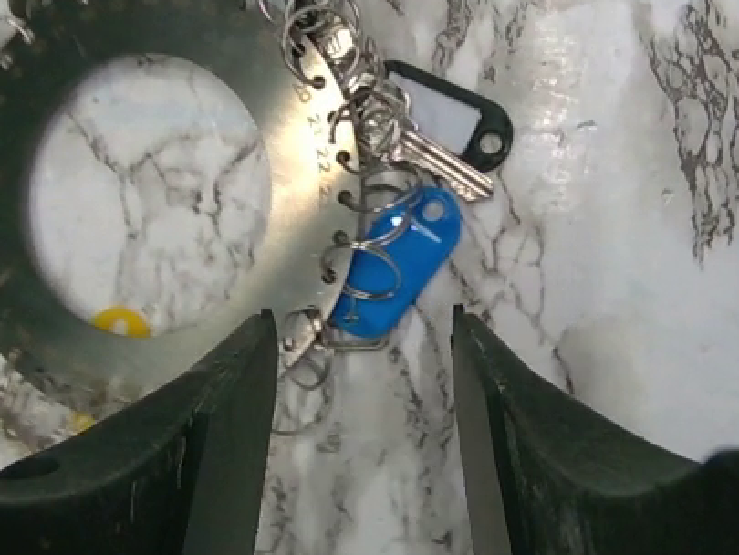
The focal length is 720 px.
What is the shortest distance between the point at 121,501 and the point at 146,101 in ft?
0.597

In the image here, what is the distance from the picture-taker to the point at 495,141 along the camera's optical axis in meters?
0.203

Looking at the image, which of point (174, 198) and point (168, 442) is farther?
point (174, 198)

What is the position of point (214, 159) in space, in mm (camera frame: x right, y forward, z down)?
(-48, 222, -37)

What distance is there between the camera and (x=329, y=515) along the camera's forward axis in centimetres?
21.5

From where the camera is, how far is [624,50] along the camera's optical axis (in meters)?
0.196

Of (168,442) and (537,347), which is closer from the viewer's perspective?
(168,442)

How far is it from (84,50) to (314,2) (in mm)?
75

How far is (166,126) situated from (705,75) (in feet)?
0.526

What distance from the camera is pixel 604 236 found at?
19.8 centimetres

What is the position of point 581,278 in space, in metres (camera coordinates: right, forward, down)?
(0.059, 0.199, 0.000)

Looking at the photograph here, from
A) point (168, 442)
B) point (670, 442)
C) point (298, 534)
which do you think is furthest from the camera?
point (298, 534)

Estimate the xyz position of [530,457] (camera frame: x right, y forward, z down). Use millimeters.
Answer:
(17, 78, 19)

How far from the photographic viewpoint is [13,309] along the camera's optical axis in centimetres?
23.1

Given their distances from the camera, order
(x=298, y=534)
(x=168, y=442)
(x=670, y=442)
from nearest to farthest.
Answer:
(x=168, y=442) < (x=670, y=442) < (x=298, y=534)

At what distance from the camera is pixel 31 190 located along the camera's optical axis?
0.235 m

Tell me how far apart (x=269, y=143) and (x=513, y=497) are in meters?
0.148

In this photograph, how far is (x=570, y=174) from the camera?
7.86 inches

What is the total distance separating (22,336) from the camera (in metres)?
0.230

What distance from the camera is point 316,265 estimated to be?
0.204 meters

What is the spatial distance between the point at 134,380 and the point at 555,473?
177mm

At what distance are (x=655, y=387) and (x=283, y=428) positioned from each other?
107 millimetres
